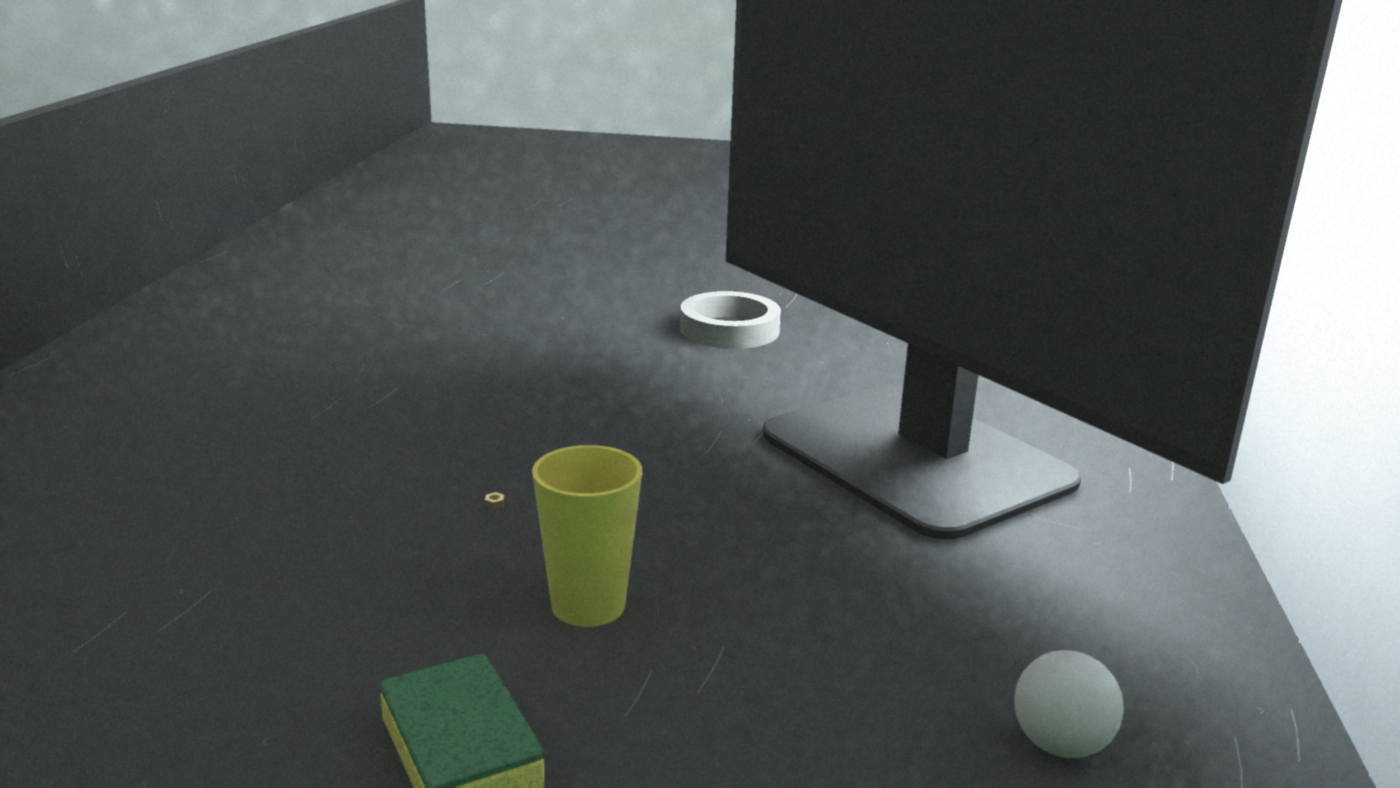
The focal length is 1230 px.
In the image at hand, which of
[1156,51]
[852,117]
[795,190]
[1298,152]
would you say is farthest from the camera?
[795,190]

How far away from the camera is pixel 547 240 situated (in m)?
1.510

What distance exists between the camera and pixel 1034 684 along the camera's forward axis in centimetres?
65.4

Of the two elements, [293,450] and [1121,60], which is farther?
[293,450]

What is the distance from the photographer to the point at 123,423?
1.009 meters

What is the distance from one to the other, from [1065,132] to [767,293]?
580 mm

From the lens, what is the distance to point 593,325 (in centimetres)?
124.8

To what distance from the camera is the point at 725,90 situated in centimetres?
391.6

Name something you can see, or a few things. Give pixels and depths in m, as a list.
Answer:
- ball (1069, 704): 0.640 m

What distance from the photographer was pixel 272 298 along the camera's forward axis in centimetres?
129.1

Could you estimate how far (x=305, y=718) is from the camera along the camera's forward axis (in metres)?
0.679

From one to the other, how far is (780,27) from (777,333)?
328 mm

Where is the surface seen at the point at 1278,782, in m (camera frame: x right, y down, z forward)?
(0.310, 0.208, 0.656)

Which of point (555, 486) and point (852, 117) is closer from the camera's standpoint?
point (555, 486)

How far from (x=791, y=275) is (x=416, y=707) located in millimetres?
547

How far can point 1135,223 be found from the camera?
0.773 meters

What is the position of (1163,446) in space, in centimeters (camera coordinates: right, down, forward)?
(30.0, 3.4, 79.3)

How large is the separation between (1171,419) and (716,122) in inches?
130.05
